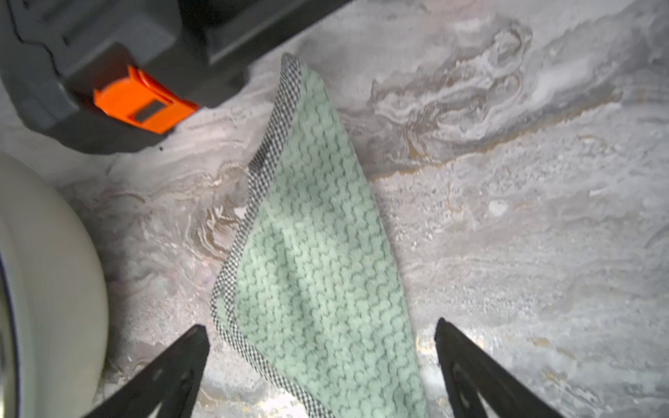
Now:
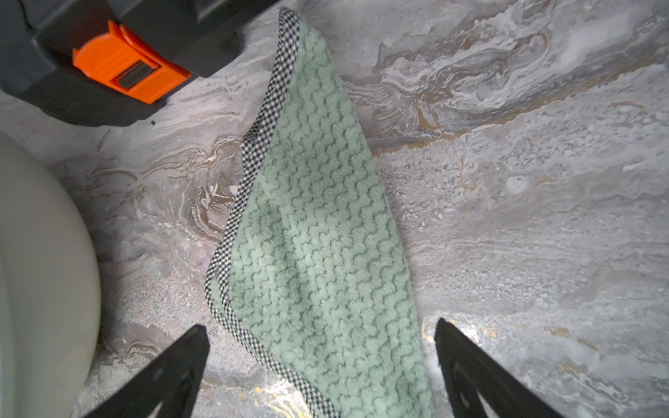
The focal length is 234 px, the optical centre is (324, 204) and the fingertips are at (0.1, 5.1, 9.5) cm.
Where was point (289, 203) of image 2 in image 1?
[292, 226]
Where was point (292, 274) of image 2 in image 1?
[295, 292]
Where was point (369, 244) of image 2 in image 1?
[366, 264]
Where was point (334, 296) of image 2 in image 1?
[334, 312]
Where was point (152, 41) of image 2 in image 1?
[167, 83]
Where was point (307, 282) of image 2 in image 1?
[309, 299]
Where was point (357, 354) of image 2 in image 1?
[357, 367]
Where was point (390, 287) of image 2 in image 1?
[385, 304]
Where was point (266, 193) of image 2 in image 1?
[269, 217]
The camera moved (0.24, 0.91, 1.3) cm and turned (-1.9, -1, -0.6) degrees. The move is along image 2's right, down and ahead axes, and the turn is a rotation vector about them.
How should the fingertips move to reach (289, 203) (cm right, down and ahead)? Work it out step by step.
In image 1: (292, 226)
Lens distortion: small, but non-square pixels can throw off triangulation
Estimated depth ≈ 15.8 cm
Right of the camera = (x - centre x) · depth / focal length = (289 - 324) · 15.8 / 234 = -2.4 cm
Down from the camera = (y - centre y) · depth / focal length = (203 - 204) · 15.8 / 234 = -0.1 cm
From the fingertips = (right, down, depth) - fingertips = (-2.4, -0.1, 15.8) - (0.1, 5.1, 9.5) = (-2.5, -5.2, 6.3) cm
Between the fingers? no
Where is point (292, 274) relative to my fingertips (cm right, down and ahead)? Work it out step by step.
In image 1: (295, 292)
Lens distortion: small
Corrected for the turn = (295, 292) rotated by (1.9, 1, 0.6) degrees = (299, 283)
Parallax in y = 283 - 274 = 9 px, too small to triangulate
Estimated depth ≈ 16.0 cm
Right of the camera ≈ -2.2 cm
Down from the camera ≈ 4.5 cm
From the fingertips = (right, down, depth) - fingertips = (-2.2, 4.5, 16.0) - (0.1, 5.1, 9.5) = (-2.3, -0.6, 6.5) cm
Between the fingers? no
